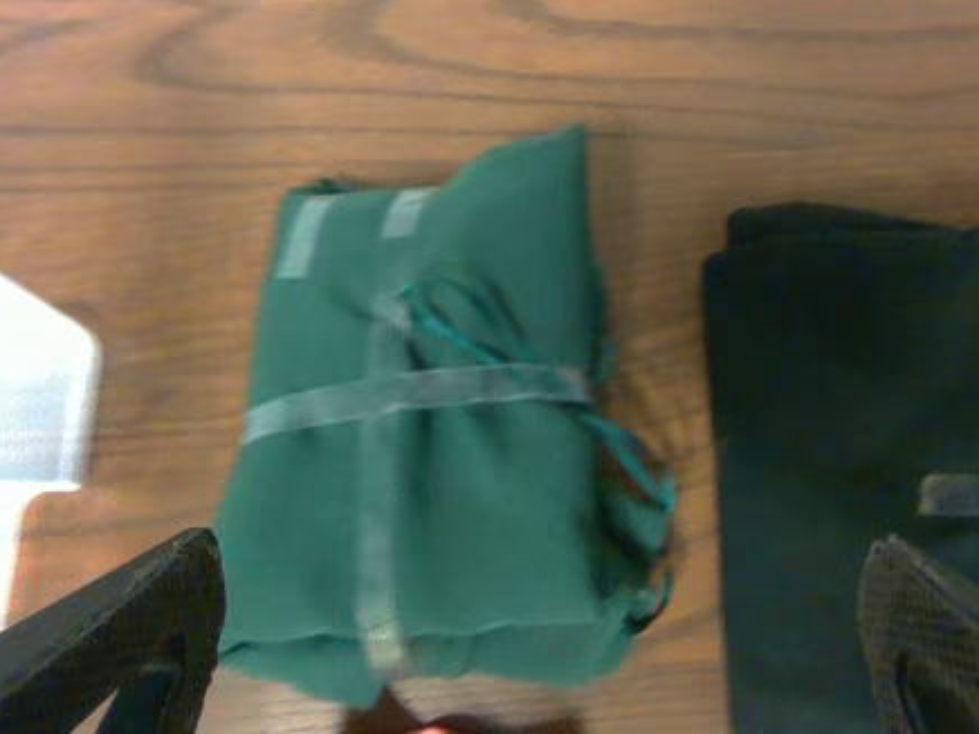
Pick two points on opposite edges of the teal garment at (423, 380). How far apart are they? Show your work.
Real size ≈ 16.2 cm
Edges: (403, 192), (455, 674)
Apparent size = √((455 - 403)² + (674 - 192)²) = 485 px
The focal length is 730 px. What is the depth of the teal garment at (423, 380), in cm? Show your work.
Distance from the camera = focal length × real size / apparent size = 730 × 16.2 / 485 = 24.4 cm
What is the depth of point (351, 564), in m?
0.225
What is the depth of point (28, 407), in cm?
28.9
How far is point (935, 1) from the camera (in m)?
0.319
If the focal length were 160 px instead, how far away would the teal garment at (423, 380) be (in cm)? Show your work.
Distance from the camera = focal length × real size / apparent size = 160 × 16.2 / 485 = 5.3 cm
